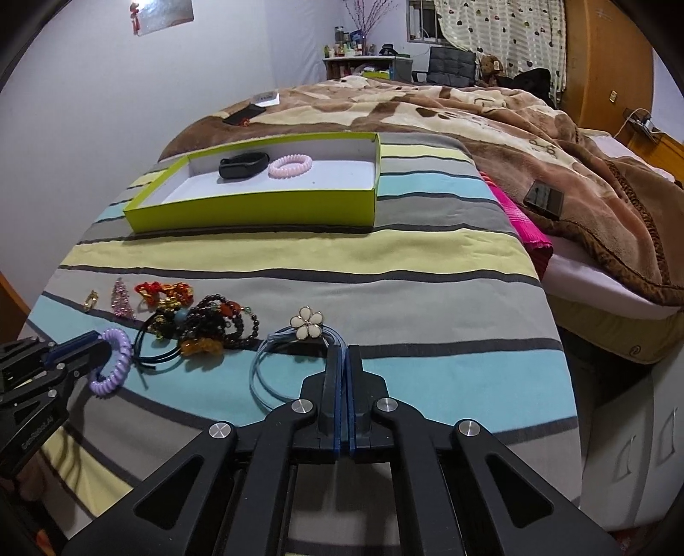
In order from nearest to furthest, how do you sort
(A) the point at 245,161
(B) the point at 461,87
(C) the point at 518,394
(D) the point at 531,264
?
(C) the point at 518,394, (D) the point at 531,264, (A) the point at 245,161, (B) the point at 461,87

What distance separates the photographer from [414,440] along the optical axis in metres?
0.061

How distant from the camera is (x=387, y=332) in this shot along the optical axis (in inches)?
5.49

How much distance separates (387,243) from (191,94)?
176.3 centimetres

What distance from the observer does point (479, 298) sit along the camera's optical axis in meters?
0.147

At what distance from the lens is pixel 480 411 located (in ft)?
0.341

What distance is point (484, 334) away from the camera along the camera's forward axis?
13.1 centimetres

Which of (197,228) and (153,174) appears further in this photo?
(153,174)

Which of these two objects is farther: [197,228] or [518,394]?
[197,228]

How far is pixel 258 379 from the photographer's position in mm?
126

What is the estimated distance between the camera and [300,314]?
13.6cm

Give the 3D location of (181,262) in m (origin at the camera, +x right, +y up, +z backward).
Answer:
(-0.133, 0.020, -0.191)

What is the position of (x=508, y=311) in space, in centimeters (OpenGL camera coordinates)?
(10.4, -1.5, -13.8)

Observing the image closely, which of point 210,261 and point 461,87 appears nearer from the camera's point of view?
point 210,261

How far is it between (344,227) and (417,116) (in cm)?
67.7

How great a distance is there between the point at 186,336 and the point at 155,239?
6.09 inches

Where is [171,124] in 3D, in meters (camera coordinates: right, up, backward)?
(-1.012, 0.976, -1.105)

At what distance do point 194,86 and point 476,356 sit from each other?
1.879 meters

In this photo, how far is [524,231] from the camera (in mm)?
313

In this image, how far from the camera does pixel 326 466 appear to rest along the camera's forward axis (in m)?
0.095

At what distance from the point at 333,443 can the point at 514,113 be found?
3.681ft

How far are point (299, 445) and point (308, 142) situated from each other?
0.317 meters

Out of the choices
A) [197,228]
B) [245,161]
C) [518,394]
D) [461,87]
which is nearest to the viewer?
[518,394]
